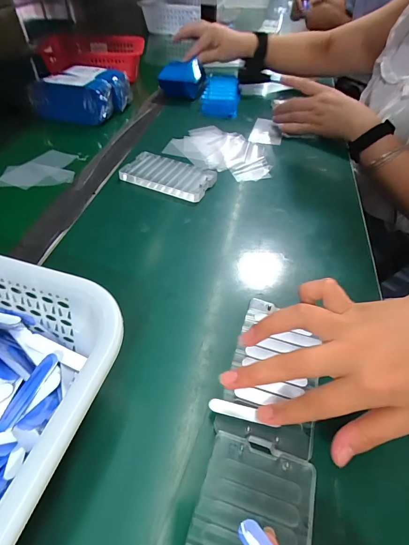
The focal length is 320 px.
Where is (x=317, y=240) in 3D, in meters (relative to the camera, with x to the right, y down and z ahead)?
(0.135, -0.038, 0.389)

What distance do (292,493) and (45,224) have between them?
0.349 m

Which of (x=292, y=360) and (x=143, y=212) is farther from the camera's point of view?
(x=143, y=212)

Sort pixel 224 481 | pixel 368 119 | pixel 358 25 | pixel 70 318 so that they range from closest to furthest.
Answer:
pixel 224 481, pixel 70 318, pixel 368 119, pixel 358 25

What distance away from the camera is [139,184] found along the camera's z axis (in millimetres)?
449

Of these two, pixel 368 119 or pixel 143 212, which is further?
pixel 368 119

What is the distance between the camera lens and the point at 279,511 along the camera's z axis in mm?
196

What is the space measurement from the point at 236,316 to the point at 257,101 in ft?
1.783

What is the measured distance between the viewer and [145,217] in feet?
1.289

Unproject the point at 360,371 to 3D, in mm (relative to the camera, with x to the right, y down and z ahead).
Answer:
(94, 60, 196)

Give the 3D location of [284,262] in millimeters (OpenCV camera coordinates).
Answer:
(90, -11, 362)

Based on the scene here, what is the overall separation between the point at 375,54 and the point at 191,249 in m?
0.778

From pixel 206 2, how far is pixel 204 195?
81.8 centimetres

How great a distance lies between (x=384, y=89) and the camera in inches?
23.35

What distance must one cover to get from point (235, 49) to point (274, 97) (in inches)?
6.50

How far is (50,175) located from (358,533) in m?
0.500

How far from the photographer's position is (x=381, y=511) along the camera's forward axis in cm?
20.4

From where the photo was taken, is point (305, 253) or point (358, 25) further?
point (358, 25)

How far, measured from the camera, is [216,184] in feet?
1.494

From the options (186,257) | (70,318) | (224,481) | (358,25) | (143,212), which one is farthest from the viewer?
(358,25)

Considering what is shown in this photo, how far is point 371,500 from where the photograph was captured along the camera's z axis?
8.21 inches

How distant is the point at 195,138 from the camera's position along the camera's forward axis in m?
0.546

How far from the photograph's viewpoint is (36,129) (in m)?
0.617
